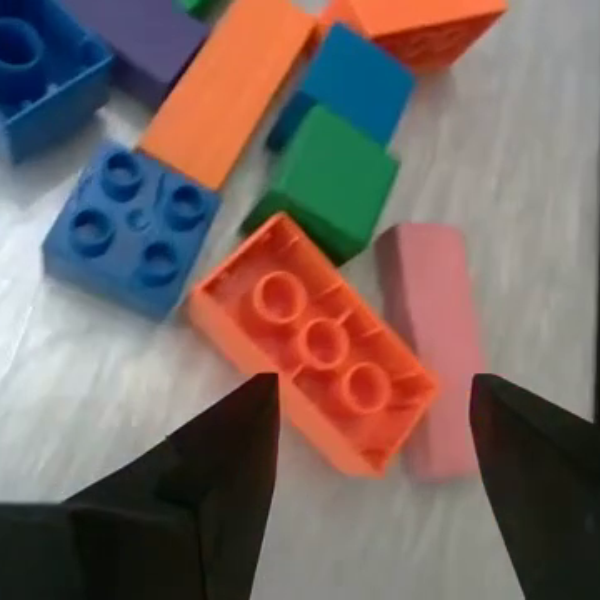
Reading this image like a line of Arabic text, which would you reach first, the small blue block near 14,65 or the long orange block near 210,114?
A) the long orange block
B) the small blue block
A
If someone meant to list the blue square block near 125,239 and the small blue block near 14,65 from right to left but mistakenly went left to right, which would they name first, the small blue block near 14,65 or the blue square block near 125,239?
A) the blue square block
B) the small blue block
B
Suppose a hand passes sideways just in front of the lens, blocking the pink block near 422,252 later than the long orange block near 210,114. From which side, right or left, did it enter?
A) left
B) right
A
To put the pink block near 422,252 dead centre, is aiming the camera a bit more to the left the correct fix?
A) yes
B) no
B
